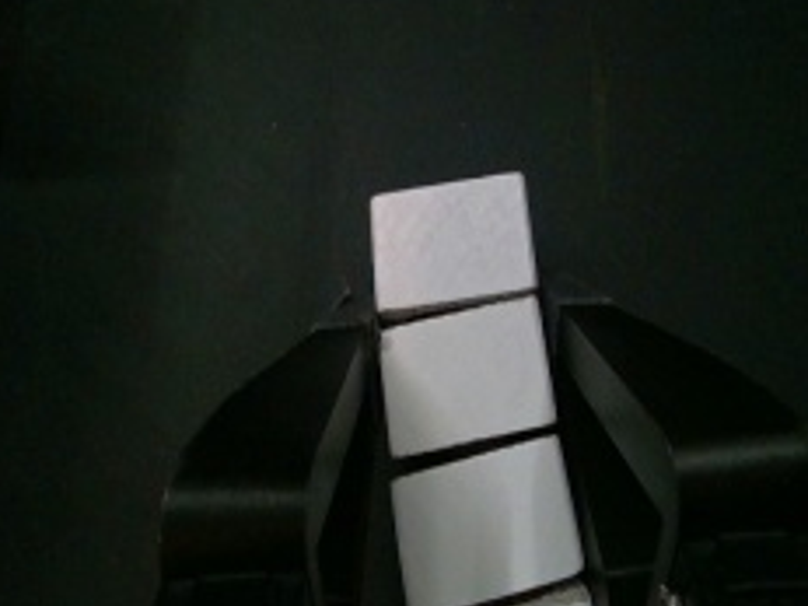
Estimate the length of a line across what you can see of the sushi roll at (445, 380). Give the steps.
Physical size ≈ 3.3 cm
Edges: (385, 394), (542, 359)
Size in pixels = √((542 − 385)² + (394 − 359)²) = 161 px
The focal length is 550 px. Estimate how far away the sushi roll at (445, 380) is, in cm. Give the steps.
Distance from the camera = focal length × physical size / size in pixels = 550 × 3.3 / 161 = 11.3 cm
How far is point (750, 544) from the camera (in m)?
0.07
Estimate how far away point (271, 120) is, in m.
0.17
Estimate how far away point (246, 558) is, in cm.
7.0
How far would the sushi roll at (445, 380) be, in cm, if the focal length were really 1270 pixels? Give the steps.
Distance from the camera = focal length × physical size / size in pixels = 1270 × 3.3 / 161 = 26.0 cm
